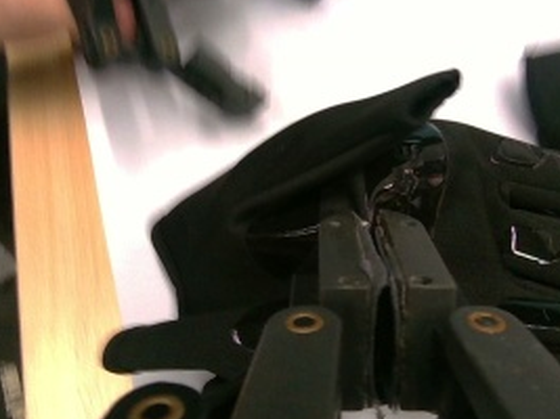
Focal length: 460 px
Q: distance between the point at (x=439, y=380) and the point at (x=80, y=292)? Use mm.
In the real scene, the point at (x=439, y=380) and the point at (x=80, y=292) are separated by 174mm, point to point.
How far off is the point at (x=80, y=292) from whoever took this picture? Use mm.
The range from the camera to the point at (x=80, y=292) is 206mm.
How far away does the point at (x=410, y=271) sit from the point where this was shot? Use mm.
The estimated depth of the point at (x=410, y=271) from the camera is 78mm.
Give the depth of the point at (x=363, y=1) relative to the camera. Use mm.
The point at (x=363, y=1) is at a depth of 265mm.
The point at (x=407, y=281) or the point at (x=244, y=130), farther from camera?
Checking the point at (x=407, y=281) against the point at (x=244, y=130), the farther from the camera turns out to be the point at (x=244, y=130).
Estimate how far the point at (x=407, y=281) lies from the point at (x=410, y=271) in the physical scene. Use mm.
Taking depth into account, the point at (x=410, y=271) and the point at (x=407, y=281) are 4mm apart.
